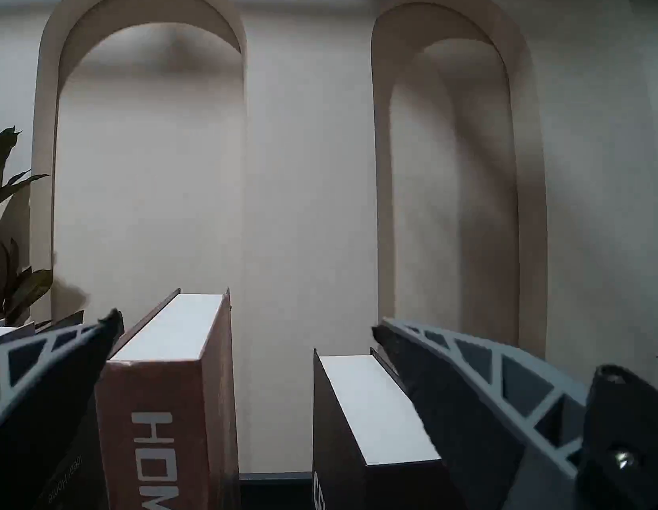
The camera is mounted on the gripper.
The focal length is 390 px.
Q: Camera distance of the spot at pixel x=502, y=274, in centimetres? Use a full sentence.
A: The spot at pixel x=502, y=274 is at a depth of 189.5 centimetres.
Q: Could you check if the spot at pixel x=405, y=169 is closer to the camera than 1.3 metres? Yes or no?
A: no
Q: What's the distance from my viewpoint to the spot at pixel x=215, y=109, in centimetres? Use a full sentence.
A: Looking through the camera, the spot at pixel x=215, y=109 is about 150.5 centimetres away.
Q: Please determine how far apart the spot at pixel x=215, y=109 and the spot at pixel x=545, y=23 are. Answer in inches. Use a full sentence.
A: The spot at pixel x=545, y=23 lies at a distance from the spot at pixel x=215, y=109 of about 62.7 inches.
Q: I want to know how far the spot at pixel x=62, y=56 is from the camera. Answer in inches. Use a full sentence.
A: Relative to the camera, the spot at pixel x=62, y=56 sits at a depth of 52.0 inches.
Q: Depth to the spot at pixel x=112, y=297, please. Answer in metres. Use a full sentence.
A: In this image, the depth of the spot at pixel x=112, y=297 is roughly 1.443 metres.
